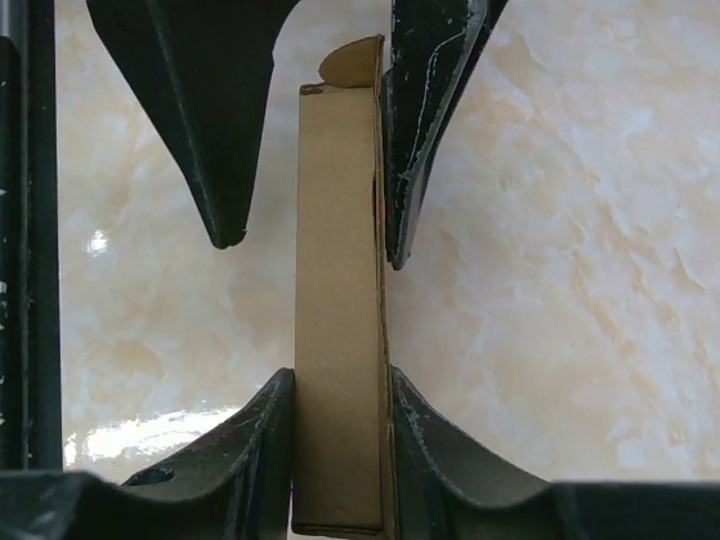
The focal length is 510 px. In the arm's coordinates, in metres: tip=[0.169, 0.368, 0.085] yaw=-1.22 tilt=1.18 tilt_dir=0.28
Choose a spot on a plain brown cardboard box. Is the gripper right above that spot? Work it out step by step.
Plain brown cardboard box: pixel (344, 454)
Going straight down, the gripper lands at: (341, 382)
Offset right in the image ≈ -0.001 m
Offset up in the image ≈ -0.021 m
Image right, in the arm's axes = (cos(yaw), sin(yaw)) = (cos(-1.22), sin(-1.22)) = (0.344, -0.939)
Image up, in the arm's axes = (-sin(yaw), cos(yaw)) = (0.939, 0.344)
Move = offset right · image right + offset up · image up = -0.001 · (0.344, -0.939) + (-0.021) · (0.939, 0.344) = (-0.020, -0.006) m
New position = tip + move = (0.169, 0.368) + (-0.020, -0.006) = (0.149, 0.362) m
Length of the move = √((-0.020)² + (-0.006)²) = 0.021 m
Lined up (within 0.02 m)? 0.021 ≥ 0.02, so no
